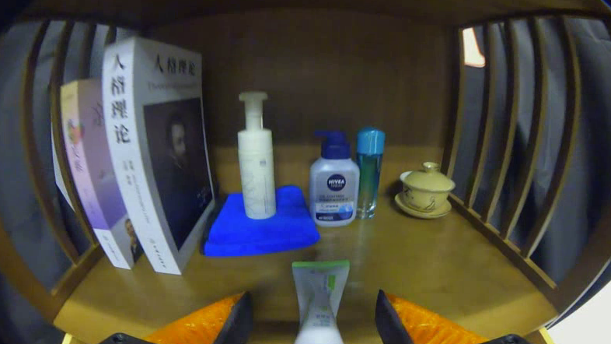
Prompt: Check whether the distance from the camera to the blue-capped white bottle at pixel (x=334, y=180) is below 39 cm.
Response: yes

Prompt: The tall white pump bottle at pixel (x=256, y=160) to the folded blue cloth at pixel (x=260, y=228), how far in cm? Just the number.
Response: 9.0

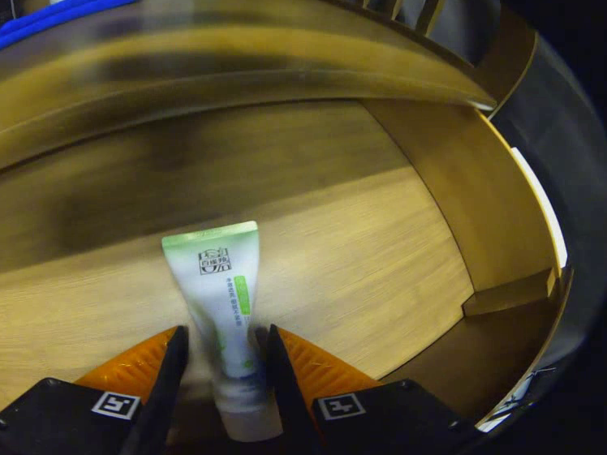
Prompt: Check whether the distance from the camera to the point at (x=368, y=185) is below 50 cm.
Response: yes

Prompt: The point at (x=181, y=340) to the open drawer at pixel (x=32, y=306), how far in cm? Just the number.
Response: 11.0

